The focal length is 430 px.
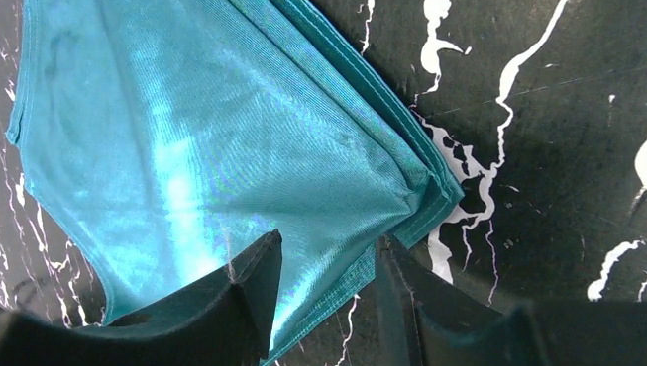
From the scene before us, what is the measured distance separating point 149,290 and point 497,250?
0.763 ft

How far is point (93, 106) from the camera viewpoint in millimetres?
256

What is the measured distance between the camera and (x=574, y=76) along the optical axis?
0.378ft

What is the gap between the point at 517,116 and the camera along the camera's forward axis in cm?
12.7

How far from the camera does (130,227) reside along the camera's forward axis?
0.28 metres

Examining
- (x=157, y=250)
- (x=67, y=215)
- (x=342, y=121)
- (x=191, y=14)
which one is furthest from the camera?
(x=67, y=215)

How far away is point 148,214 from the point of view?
0.855ft

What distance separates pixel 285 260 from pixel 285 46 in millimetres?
94

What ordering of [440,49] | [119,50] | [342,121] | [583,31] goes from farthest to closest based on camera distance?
[119,50] > [342,121] > [440,49] > [583,31]

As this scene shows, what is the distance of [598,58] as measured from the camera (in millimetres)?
111

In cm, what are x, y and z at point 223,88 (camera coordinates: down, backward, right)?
(-4.1, -19.1, -4.3)

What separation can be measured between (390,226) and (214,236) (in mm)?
110

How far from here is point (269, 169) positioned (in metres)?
0.19

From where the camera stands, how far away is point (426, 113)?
0.14m

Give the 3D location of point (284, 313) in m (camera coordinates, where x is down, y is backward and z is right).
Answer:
(0.063, -0.209, -0.019)

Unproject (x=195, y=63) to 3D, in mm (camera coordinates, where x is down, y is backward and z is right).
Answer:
(-53, -196, -57)

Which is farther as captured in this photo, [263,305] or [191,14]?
[191,14]

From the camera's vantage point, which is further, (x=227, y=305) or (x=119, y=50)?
(x=119, y=50)

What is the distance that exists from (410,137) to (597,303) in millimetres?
116

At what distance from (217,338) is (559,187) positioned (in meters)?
0.11

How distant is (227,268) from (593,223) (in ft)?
0.35

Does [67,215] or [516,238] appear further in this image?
[67,215]

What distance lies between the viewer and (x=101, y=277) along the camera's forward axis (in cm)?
32.4
